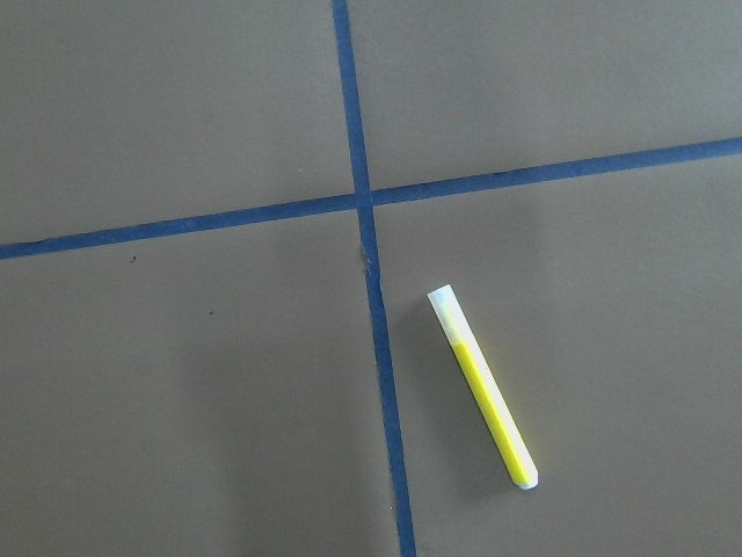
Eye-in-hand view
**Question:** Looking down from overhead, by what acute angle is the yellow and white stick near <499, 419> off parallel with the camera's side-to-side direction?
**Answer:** 65 degrees

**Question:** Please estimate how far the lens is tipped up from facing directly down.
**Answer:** 5 degrees

